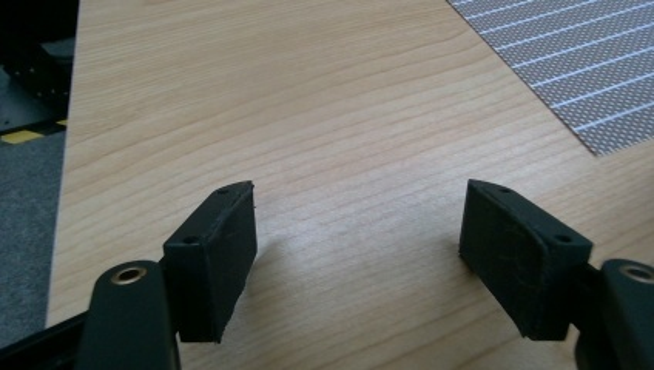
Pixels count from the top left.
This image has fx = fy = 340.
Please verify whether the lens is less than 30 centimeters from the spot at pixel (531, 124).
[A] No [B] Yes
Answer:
[B] Yes
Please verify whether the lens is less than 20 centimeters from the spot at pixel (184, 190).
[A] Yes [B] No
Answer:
[A] Yes
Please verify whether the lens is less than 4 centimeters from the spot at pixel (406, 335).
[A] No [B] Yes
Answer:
[A] No
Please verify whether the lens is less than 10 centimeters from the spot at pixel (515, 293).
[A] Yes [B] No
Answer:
[A] Yes
